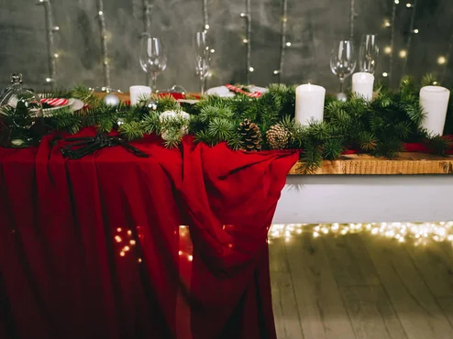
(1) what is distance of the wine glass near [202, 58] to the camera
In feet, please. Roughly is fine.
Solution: 9 feet
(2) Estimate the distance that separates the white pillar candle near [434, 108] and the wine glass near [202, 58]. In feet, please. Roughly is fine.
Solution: 3 feet
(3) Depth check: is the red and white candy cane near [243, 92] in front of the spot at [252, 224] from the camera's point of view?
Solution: No
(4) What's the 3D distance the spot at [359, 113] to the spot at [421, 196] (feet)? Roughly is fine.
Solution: 1 foot
